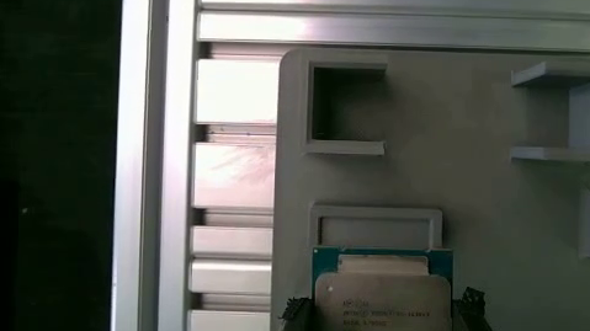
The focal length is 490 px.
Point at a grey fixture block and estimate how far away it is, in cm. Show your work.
Pixel: (588, 91)
Edges: (569, 60), (569, 160)
Size in the image = 160 − 60 = 100 px
Actual size ≈ 3.9 cm
Distance = focal length × actual size ÷ size in the image = 490 × 3.9 ÷ 100 = 19.1 cm
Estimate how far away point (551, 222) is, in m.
0.224
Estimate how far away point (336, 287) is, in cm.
15.2
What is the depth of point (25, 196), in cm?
107.2
